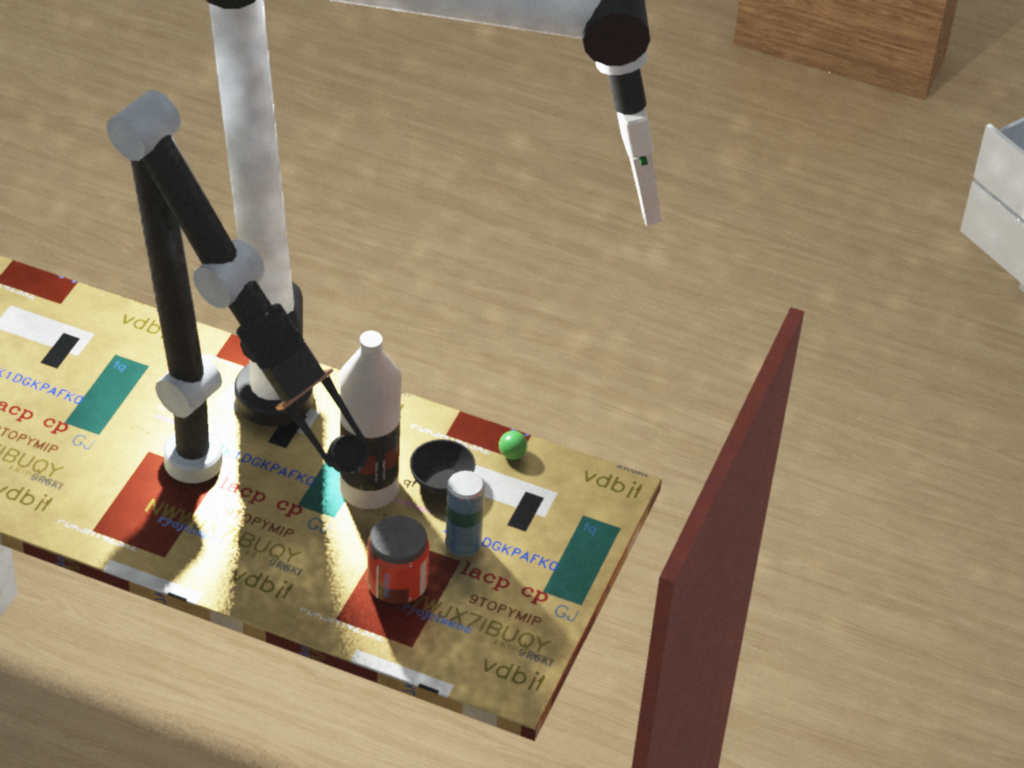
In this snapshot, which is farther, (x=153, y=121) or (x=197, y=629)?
(x=197, y=629)

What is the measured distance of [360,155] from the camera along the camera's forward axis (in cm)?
560.3

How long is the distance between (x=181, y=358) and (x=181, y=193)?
313 millimetres

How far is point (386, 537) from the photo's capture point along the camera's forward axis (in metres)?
3.53

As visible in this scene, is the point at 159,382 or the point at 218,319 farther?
the point at 218,319

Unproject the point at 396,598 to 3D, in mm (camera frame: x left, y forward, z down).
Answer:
(163, 3562, 303)

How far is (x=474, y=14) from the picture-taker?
3.33 m

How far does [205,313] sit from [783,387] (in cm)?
203.2

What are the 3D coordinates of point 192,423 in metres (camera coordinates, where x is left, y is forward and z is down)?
(0.462, 3.644, 0.057)

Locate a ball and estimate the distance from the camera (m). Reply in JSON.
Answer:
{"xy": [513, 445], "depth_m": 3.748}

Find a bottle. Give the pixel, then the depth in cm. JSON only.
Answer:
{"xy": [375, 421], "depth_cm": 356.2}

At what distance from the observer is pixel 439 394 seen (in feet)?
16.77

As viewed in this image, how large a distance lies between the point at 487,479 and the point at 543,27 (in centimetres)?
73.3

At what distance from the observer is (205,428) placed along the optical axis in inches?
144.47

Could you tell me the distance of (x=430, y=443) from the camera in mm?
3744

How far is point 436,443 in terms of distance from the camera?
374.8 centimetres

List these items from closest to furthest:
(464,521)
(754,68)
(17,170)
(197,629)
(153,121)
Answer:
(153,121)
(464,521)
(197,629)
(17,170)
(754,68)

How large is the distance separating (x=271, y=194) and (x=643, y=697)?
868 mm

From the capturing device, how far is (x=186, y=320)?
3.51 m
